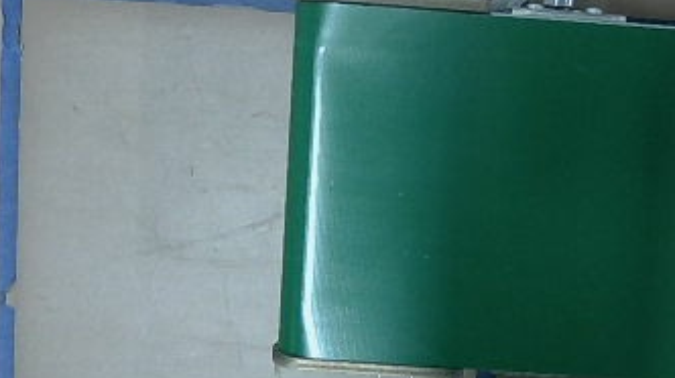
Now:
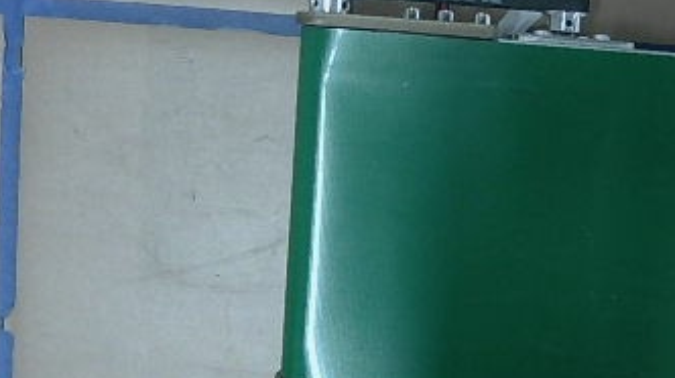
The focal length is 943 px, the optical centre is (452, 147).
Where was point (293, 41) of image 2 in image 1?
[289, 17]
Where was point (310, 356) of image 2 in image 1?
[307, 329]
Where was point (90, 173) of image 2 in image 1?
[89, 150]
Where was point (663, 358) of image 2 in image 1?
[656, 328]
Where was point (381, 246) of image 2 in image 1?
[376, 219]
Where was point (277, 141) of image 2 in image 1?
[274, 117]
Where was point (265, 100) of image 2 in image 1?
[262, 76]
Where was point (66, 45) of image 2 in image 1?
[64, 22]
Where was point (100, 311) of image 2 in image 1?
[100, 286]
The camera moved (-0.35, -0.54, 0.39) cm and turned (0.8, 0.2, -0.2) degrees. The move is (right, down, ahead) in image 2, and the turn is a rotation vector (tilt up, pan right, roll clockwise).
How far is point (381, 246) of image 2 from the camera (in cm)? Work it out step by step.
Match in image 1: (376, 219)
Lens distortion: small
Corrected for the turn = (376, 219) rotated by (-0.8, -0.2, 0.2) degrees = (372, 232)
Disparity in y = 232 - 246 = -14 px
Pixels from centre = 232 - 147 = 85 px
Depth = (focal length × move down - pixels from centre × move ahead) / disparity = (943 × (-0.54) - 85 × 0.39) / (-14) = (-509.22 - 33.15) / (-14) = -542.37 / (-14) = 38.7 cm
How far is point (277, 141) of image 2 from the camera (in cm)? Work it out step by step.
Match in image 1: (274, 117)
Lens distortion: small
Corrected for the turn = (274, 117) rotated by (-0.8, -0.2, 0.2) degrees = (271, 130)
Disparity in y = 130 - 141 = -11 px
Pixels from centre = 130 - 147 = -17 px
Depth = (focal length × move down - pixels from centre × move ahead) / disparity = (943 × (-0.54) - (-17) × 0.39) / (-11) = (-509.22 - (-6.63)) / (-11) = -502.59 / (-11) = 45.7 cm
